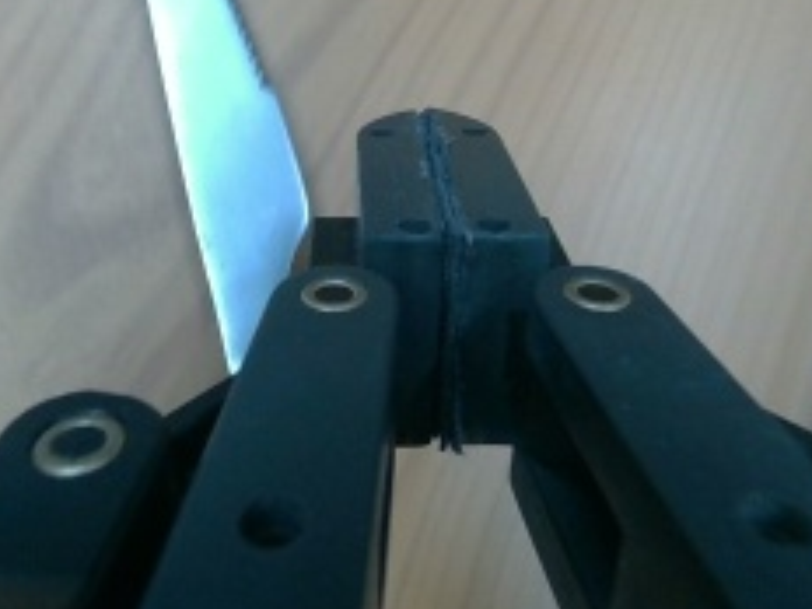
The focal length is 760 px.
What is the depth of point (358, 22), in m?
0.156
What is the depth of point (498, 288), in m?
0.081
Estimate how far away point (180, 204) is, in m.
0.145
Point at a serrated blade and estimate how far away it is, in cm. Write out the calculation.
Location: (236, 152)
Opposite edges: (167, 89), (256, 69)
Span in the image = √((256 - 167)² + (89 - 69)²) = 91 px
Real span ≈ 1.8 cm
Distance from the camera = focal length × real span / span in the image = 760 × 1.8 / 91 = 15.0 cm
